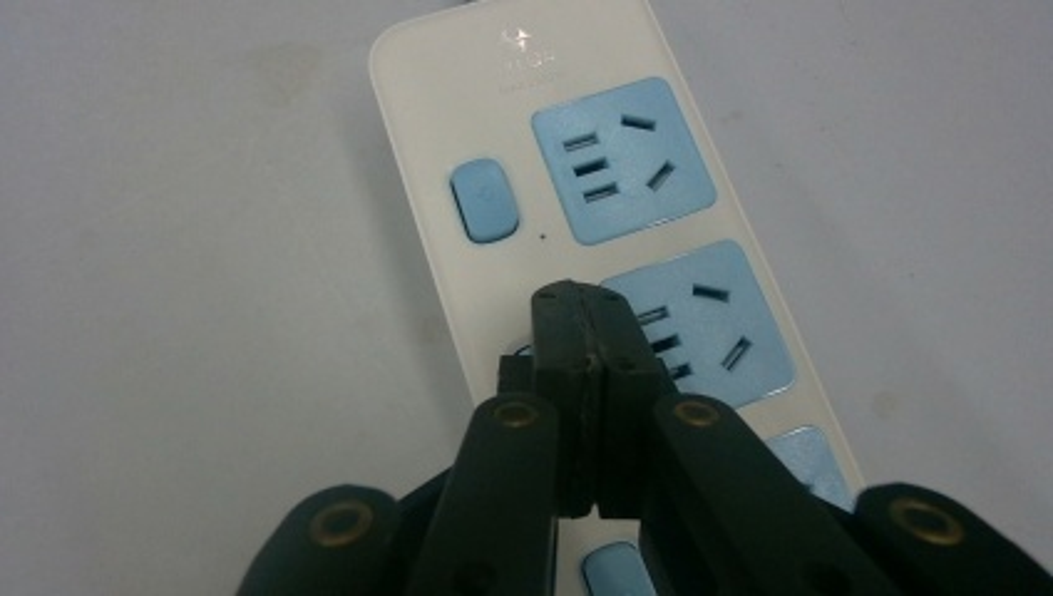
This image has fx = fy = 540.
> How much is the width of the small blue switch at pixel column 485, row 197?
12mm
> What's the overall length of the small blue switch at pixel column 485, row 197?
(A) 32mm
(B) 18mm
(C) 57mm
B
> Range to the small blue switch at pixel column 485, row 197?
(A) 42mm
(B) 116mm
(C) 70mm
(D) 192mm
B
